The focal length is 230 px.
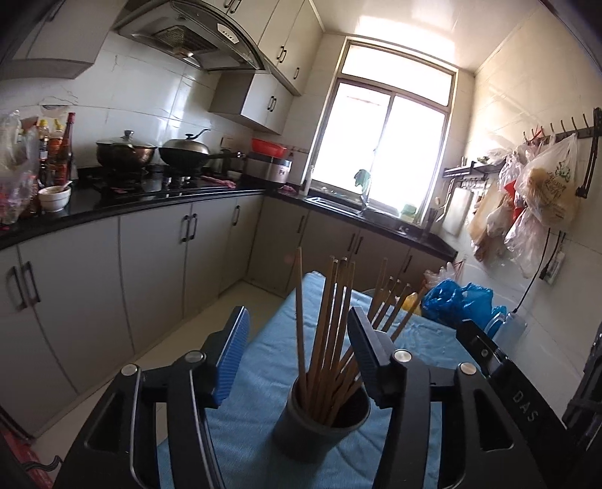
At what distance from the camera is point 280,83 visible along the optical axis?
156.6 cm

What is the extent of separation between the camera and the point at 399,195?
1.938 meters

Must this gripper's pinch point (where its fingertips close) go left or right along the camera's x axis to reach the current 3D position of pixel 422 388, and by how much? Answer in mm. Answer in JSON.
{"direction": "right", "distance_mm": 41}

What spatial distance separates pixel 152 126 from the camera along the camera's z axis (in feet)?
3.333

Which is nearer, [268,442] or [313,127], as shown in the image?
[268,442]

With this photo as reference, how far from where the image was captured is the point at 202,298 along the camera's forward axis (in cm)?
132.4

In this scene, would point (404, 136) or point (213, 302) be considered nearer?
point (213, 302)

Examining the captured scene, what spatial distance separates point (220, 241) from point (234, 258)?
0.286m

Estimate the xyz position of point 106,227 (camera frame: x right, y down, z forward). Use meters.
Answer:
(-0.622, -0.079, 0.550)

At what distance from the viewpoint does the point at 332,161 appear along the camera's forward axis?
2076 millimetres

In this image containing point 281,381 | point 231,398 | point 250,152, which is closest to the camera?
point 231,398

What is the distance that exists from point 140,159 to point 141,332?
775 millimetres

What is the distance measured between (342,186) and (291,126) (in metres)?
0.763

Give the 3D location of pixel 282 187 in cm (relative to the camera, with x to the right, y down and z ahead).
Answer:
(-14.1, -52.9, 187.5)

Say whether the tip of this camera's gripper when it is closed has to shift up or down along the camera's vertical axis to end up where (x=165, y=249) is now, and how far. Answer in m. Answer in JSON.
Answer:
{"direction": "up", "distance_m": 0.044}

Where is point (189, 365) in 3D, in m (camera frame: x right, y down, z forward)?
(-0.041, 0.043, 0.073)

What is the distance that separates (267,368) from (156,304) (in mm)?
876

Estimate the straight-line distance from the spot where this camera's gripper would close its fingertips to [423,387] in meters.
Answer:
0.083

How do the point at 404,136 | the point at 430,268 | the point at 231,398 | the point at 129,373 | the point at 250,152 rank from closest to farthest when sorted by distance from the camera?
the point at 129,373 → the point at 231,398 → the point at 430,268 → the point at 250,152 → the point at 404,136

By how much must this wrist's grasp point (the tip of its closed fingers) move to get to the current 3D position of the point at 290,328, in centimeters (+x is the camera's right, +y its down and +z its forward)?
(-1.6, 11.2, 29.5)

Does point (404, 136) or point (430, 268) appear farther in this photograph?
point (404, 136)

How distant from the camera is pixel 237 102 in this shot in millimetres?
1318

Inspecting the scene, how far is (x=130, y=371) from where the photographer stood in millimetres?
63

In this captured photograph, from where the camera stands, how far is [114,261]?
624mm

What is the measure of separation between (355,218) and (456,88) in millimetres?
1748

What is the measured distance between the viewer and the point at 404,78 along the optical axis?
1.614 meters

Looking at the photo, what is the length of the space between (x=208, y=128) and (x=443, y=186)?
199.7cm
